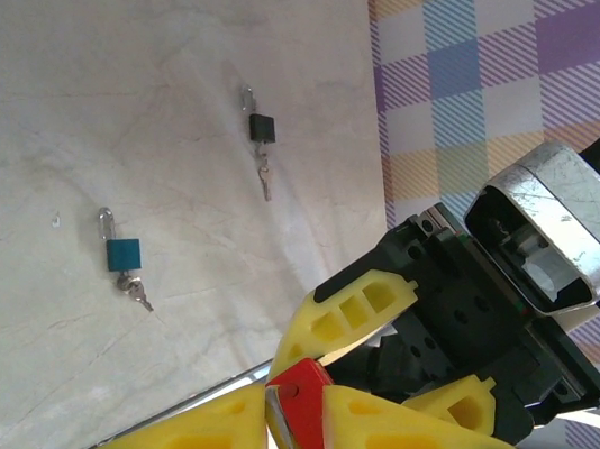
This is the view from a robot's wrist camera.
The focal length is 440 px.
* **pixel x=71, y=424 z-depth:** 29.5 cm
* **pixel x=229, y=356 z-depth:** 43.3 cm
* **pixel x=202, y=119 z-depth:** 42.7 cm
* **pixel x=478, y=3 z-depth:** 77.1 cm
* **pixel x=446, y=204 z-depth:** 81.6 cm
